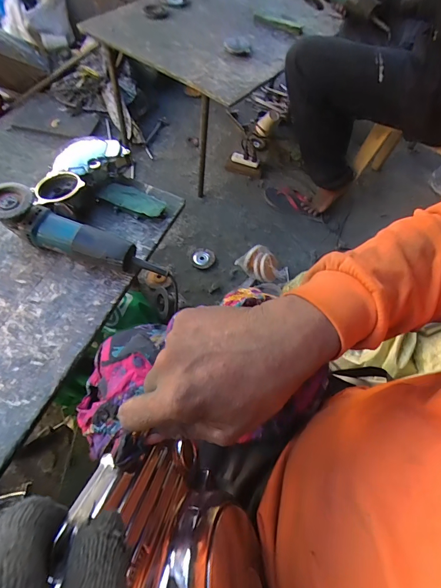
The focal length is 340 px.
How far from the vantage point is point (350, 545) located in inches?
9.63

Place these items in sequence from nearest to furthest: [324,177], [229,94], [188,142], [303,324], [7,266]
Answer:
[303,324]
[7,266]
[229,94]
[324,177]
[188,142]

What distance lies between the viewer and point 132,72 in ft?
5.671

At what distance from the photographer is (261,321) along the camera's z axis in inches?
9.38

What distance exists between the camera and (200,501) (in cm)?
28.5

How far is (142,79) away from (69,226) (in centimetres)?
146.9

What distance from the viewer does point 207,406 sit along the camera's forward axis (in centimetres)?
20.9

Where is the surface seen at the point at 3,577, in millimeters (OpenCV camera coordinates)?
(-84, 110, 132)

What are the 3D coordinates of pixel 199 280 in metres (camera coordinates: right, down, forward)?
(-0.070, -0.045, 1.153)

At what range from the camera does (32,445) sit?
0.869 m

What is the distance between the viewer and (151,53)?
1095 mm

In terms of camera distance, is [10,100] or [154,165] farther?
[10,100]

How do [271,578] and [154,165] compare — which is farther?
[154,165]

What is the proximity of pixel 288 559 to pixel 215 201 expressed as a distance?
50.01 inches

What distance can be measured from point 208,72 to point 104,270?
829 millimetres

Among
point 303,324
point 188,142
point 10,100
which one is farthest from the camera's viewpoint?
point 10,100

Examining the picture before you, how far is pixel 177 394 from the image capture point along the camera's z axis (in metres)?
0.206

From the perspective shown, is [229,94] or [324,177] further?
[324,177]

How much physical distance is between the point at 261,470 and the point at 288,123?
185.2cm

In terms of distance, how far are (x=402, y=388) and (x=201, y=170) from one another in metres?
1.128

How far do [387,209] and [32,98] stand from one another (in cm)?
186.9

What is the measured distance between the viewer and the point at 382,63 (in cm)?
99.4

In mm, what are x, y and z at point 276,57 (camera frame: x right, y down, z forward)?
(205, -873, 1262)
